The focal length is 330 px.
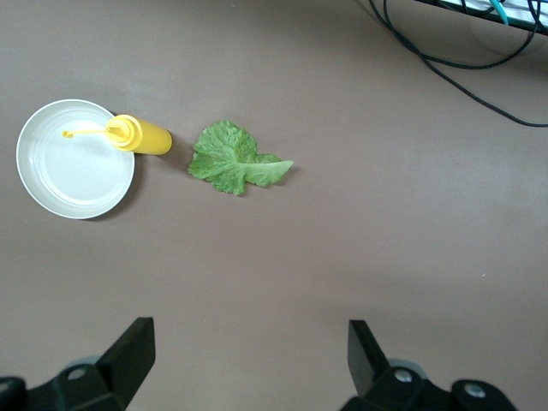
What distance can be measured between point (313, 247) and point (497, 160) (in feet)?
1.16

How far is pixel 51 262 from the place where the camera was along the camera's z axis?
59.5cm

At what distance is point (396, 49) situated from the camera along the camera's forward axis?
55.5 cm

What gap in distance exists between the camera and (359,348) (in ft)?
0.42

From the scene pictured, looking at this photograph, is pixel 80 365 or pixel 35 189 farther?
pixel 35 189

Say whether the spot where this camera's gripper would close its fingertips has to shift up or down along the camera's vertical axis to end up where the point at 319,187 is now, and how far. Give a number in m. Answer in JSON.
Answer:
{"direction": "up", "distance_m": 0.093}

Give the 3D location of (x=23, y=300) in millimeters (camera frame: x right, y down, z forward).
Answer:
(-464, 173, 602)

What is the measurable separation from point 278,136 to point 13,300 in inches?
22.41

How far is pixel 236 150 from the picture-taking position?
554mm

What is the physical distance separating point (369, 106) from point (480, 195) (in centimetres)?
25.3

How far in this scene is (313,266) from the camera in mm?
594

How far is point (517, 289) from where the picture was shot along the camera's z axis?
59.6 cm

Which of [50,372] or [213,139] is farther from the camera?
[50,372]

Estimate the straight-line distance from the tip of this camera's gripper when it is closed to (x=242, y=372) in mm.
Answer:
519

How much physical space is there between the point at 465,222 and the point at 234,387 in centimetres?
52.1

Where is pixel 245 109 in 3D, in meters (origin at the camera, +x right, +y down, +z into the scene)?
(-0.053, -0.167, 0.566)

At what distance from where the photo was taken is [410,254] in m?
0.59

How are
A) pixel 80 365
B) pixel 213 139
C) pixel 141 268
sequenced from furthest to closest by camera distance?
pixel 141 268
pixel 213 139
pixel 80 365

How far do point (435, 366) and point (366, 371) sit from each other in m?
0.61

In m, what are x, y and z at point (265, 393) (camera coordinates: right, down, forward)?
(-0.021, 0.351, 0.620)

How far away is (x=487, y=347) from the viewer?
60.7cm

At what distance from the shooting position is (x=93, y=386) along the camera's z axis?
100mm

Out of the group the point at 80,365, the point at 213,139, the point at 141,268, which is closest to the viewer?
the point at 80,365

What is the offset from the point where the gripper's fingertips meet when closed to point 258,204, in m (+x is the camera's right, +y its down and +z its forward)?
(-0.021, -0.065, 0.420)

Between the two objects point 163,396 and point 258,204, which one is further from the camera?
point 163,396

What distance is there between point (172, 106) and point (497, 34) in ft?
1.85

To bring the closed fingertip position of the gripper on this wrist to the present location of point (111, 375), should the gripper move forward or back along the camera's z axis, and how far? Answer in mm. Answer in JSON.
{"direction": "back", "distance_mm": 51}
